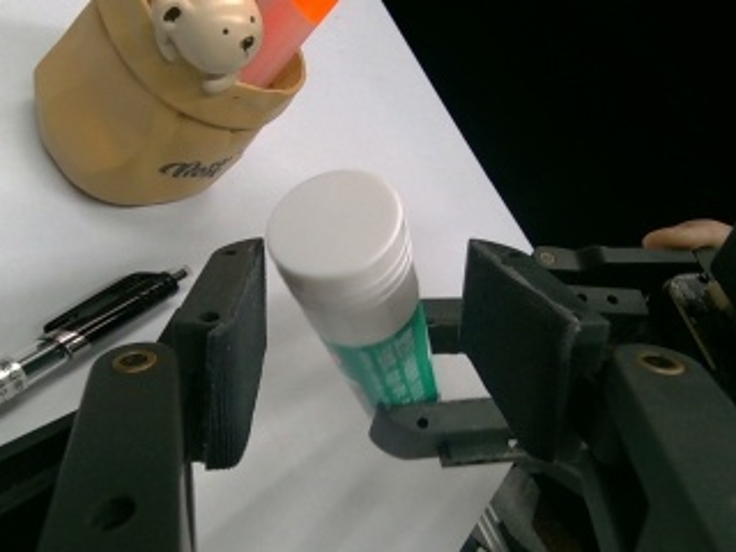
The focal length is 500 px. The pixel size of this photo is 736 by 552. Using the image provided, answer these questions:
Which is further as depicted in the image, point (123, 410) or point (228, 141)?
point (228, 141)

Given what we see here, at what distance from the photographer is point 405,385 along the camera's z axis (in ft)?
0.41

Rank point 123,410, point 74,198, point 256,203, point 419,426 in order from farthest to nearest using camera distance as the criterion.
point 256,203
point 74,198
point 419,426
point 123,410

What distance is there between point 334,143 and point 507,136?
1.081ft

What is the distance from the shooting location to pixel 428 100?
0.52 meters

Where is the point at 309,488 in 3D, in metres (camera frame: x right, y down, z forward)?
(-0.025, 0.089, 0.205)

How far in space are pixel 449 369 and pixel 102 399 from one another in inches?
11.06

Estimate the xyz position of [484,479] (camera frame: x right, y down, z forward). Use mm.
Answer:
(68, 120, 298)

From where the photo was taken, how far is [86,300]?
166 millimetres

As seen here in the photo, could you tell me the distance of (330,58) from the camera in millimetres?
401

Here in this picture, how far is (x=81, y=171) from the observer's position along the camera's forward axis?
175 mm

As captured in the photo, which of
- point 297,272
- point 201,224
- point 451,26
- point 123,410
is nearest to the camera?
point 123,410

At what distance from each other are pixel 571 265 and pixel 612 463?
4.12 inches

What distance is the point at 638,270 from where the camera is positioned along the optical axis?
0.17 meters

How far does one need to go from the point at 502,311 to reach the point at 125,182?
0.15m

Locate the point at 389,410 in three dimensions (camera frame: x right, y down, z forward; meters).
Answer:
(0.006, 0.036, 0.133)

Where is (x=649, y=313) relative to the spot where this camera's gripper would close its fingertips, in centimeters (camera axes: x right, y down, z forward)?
(8.8, 0.6, 5.4)

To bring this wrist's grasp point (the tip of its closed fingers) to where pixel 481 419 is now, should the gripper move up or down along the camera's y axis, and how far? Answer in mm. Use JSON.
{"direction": "down", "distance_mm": 32}

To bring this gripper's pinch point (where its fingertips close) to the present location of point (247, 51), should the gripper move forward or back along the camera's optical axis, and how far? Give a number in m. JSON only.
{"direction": "forward", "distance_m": 0.032}

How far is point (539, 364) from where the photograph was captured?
0.08 metres

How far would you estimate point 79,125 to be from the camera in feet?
0.55

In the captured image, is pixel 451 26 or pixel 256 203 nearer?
pixel 256 203

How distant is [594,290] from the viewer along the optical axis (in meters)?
0.16

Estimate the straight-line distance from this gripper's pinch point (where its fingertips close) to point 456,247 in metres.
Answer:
0.31

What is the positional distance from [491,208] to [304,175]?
261mm

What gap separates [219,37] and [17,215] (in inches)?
3.88

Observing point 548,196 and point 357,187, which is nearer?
point 357,187
